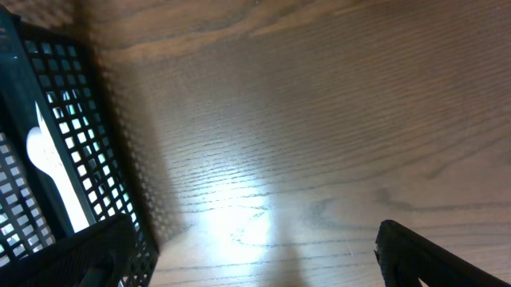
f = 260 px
From the wrist camera view, is the black basket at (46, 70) on the gripper's left side?
=> Yes.
For the black basket, give the up-or-down offset from the gripper's boresight in the wrist image. Measure in mm.
=> 41 mm up.
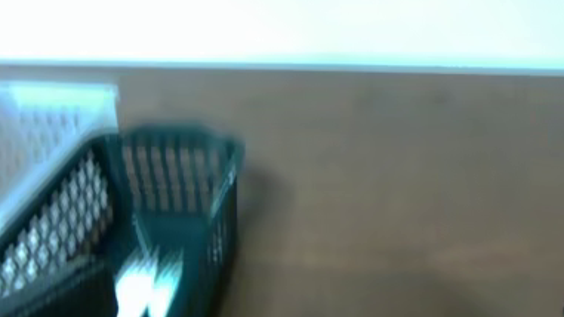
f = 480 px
From the wrist camera view, is the black basket at (138, 193) on the gripper's left side?
=> Yes.
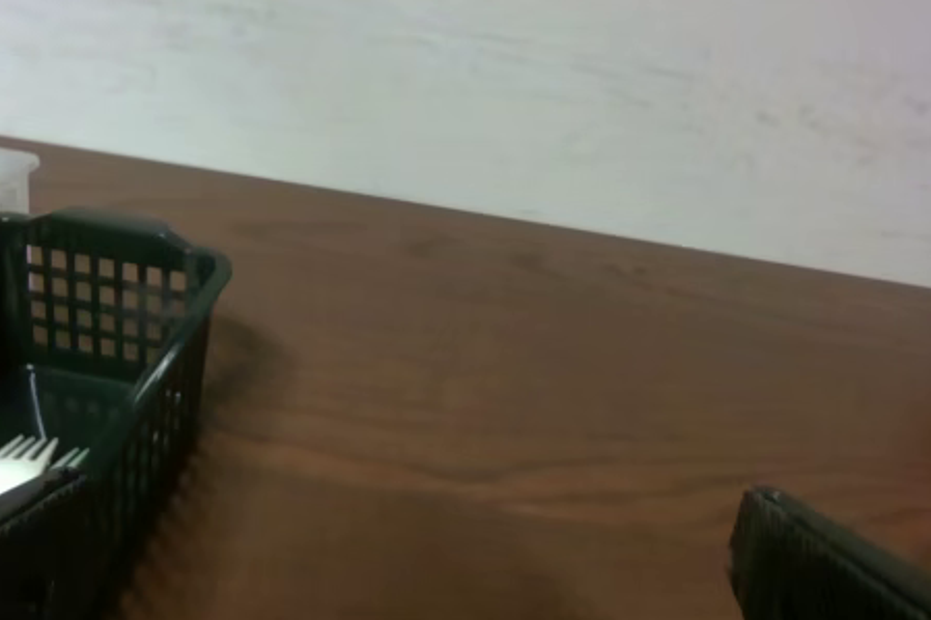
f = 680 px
From the wrist camera view, is the black basket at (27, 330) on the gripper's left side?
=> Yes.
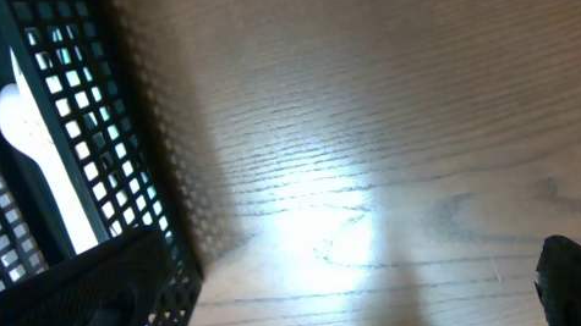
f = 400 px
From the wrist camera view, is the black basket at (32, 12) on the gripper's left side?
=> Yes.
